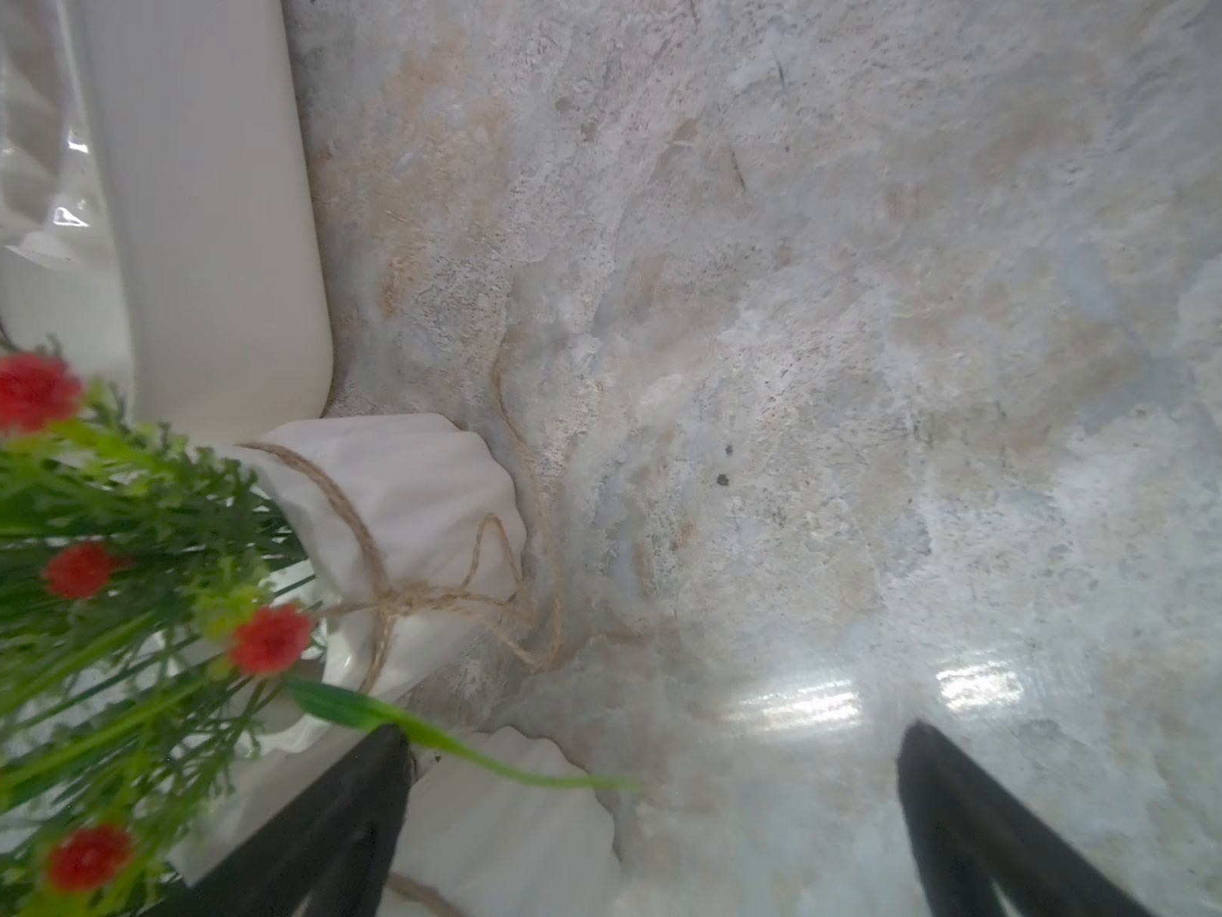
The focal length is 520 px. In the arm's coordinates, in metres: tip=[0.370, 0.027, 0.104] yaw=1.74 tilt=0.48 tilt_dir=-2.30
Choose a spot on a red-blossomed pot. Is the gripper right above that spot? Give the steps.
Red-blossomed pot: at (420, 476)
Where the gripper would land: (750, 579)
Offset right in the image ~ -0.105 m
Offset up in the image ~ 0.037 m
Image right, in the arm's axes = (cos(yaw), sin(yaw)) = (cos(1.74), sin(1.74)) = (-0.168, 0.986)
Image up, in the arm's axes = (-sin(yaw), cos(yaw)) = (-0.986, -0.168)
Move = offset right * image right + offset up * image up = -0.105 * (-0.168, 0.986) + 0.037 * (-0.986, -0.168) = (-0.019, -0.110) m
Goal = tip + move = (0.370, 0.027) + (-0.019, -0.110) = (0.351, -0.083) m
Distance to move = sqrt((-0.019)**2 + (-0.110)**2) = 0.112 m
Lined up (within 0.02 m)? 0.112 >= 0.02, so no
